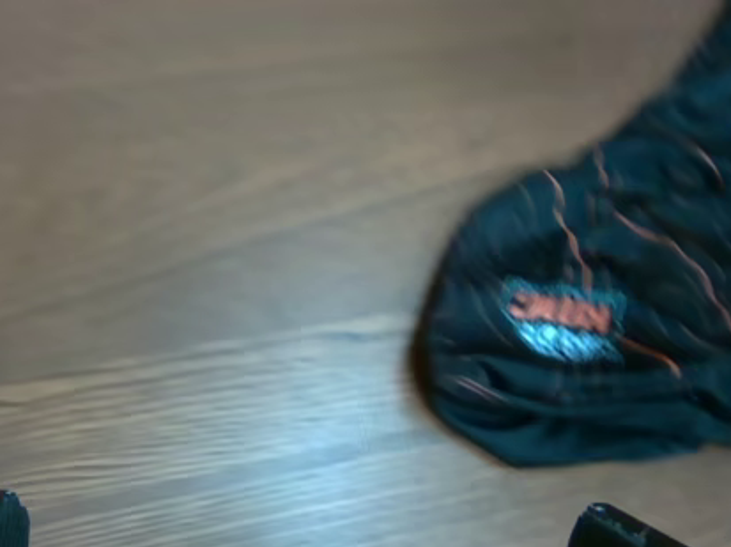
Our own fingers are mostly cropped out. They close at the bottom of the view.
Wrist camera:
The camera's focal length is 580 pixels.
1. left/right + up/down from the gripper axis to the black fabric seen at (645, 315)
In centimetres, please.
To line the gripper up with the black fabric seen at (645, 315) in its own frame, it should move 20.6 centimetres to the right and 7.7 centimetres down.
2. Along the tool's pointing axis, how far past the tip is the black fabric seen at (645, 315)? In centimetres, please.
Measured along the approach axis, the fingertips are short of the black fabric seen at (645, 315) by 24.1 centimetres.
